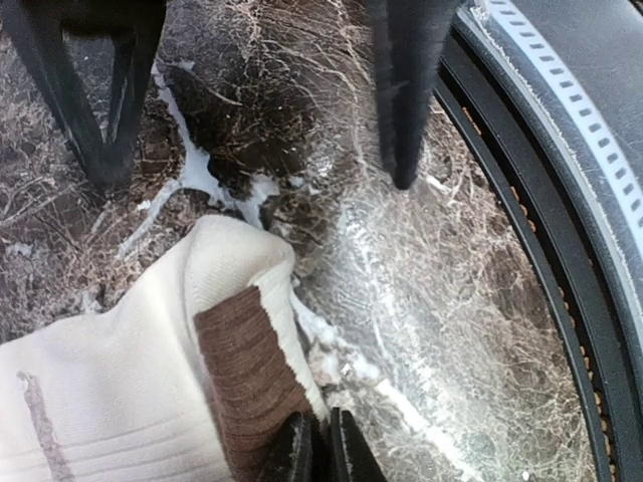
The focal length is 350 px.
Query: between the surface at x=222, y=319 and the surface at x=314, y=39 which is further from camera
Result: surface at x=314, y=39
Query: I'd like to know the distance between the surface at x=134, y=71 and the surface at x=314, y=39. (Unit: centimeters) No need to be exact. Leave out the unit.
Result: 9
Query: Which is at less depth: the surface at x=337, y=249 or the surface at x=171, y=408?
Result: surface at x=171, y=408
Query: From the camera, how far is the surface at x=345, y=140 in centimeters? No need to be exact. Leave out the unit.
Result: 13
Query: What's the depth of the surface at x=189, y=453 in this frame in centimeters? No need to be exact. Leave out the unit.
Result: 9
Query: Judging from the image, how far is the surface at x=337, y=249 from the surface at x=345, y=140 in centimeters? No need to be exact. Leave out the unit.
Result: 5
Query: please estimate depth for the surface at x=134, y=71
(Unit: centimeters) No need to be exact. Leave out the unit.
Result: 10
Query: How far would I have to move to get from the surface at x=189, y=453 to the surface at x=222, y=319 in a straight line in centimeters? No need to be exact. Leave out the unit.
Result: 5
